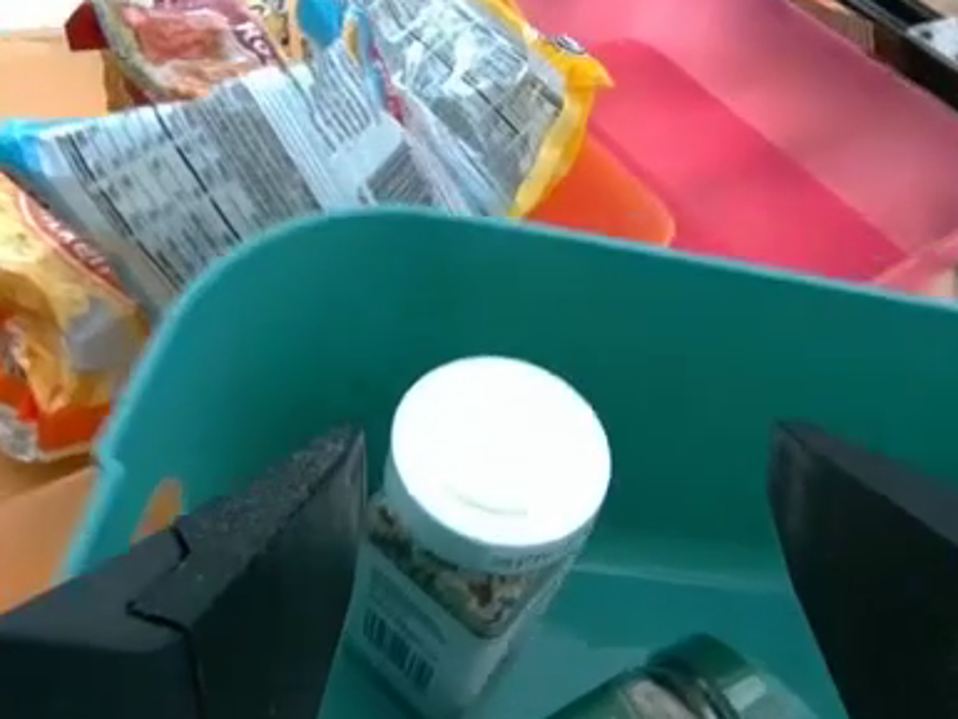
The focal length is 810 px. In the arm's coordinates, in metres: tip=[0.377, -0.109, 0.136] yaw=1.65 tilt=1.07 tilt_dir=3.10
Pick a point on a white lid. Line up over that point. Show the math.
White lid: at (496, 488)
Going straight down, the gripper lands at: (458, 648)
Gap right in the picture ≈ 0.000 m
Gap up in the picture ≈ 0.018 m
Picture right, in the arm's axes = (cos(yaw), sin(yaw)) = (cos(1.65), sin(1.65)) = (-0.079, 0.997)
Picture up, in the arm's axes = (-sin(yaw), cos(yaw)) = (-0.997, -0.079)
Move = gap right * picture right + gap up * picture up = 0.000 * (-0.079, 0.997) + 0.018 * (-0.997, -0.079) = (-0.018, -0.001) m
Target = tip + move = (0.377, -0.109) + (-0.018, -0.001) = (0.359, -0.110) m
Length of the move = sqrt((-0.018)^2 + (-0.001)^2) = 0.018 m
Already lined up (within 0.02 m)? 0.018 < 0.02, so yes
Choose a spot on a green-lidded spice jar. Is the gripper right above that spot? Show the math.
Green-lidded spice jar: at (690, 705)
Going straight down, the gripper lands at: (458, 648)
Gap right in the picture ≈ 0.059 m
Gap up in the picture ≈ -0.005 m
Picture right, in the arm's axes = (cos(yaw), sin(yaw)) = (cos(1.65), sin(1.65)) = (-0.079, 0.997)
Picture up, in the arm's axes = (-sin(yaw), cos(yaw)) = (-0.997, -0.079)
Move = gap right * picture right + gap up * picture up = 0.059 * (-0.079, 0.997) + (-0.005) * (-0.997, -0.079) = (0.000, 0.059) m
Target = tip + move = (0.377, -0.109) + (0.000, 0.059) = (0.377, -0.050) m
Length of the move = sqrt(0.000^2 + 0.059^2) = 0.059 m
Lined up (within 0.02 m)? 0.059 >= 0.02, so no
